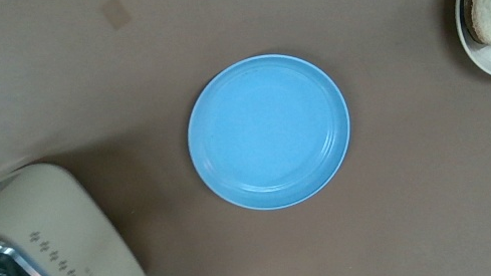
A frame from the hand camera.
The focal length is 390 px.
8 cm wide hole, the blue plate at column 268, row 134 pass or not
No.
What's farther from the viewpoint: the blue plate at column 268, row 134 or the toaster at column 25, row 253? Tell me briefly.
The blue plate.
